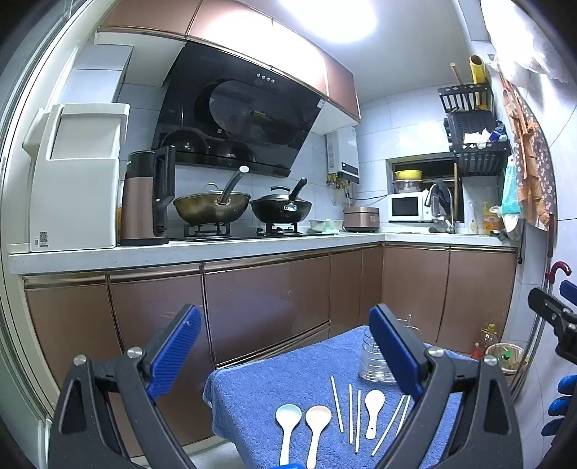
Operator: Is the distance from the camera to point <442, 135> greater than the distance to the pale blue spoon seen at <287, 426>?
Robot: Yes.
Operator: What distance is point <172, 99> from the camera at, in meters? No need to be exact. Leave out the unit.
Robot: 0.71
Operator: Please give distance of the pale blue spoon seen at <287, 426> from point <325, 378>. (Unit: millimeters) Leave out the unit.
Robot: 198
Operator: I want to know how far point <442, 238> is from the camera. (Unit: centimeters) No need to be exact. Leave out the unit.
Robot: 104
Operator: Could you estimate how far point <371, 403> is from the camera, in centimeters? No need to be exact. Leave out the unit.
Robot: 36
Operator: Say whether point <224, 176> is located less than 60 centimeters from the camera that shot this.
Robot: No.
